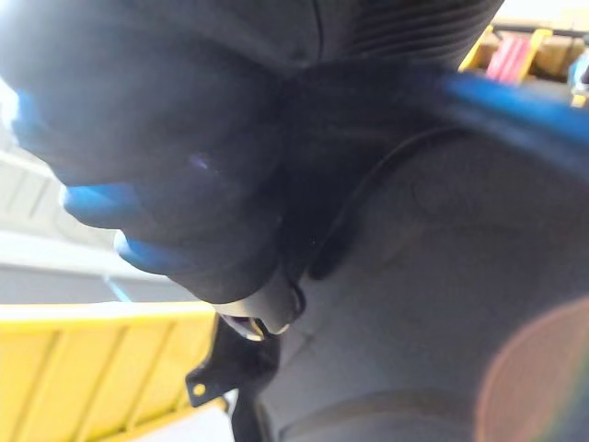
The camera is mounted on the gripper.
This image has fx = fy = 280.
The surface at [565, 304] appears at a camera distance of 4.4in.
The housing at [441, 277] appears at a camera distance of 4.4in.
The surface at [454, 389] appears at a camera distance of 5.3in.
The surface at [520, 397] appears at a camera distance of 4.3in.
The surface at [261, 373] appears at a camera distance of 7.9in.
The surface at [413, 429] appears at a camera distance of 5.6in.
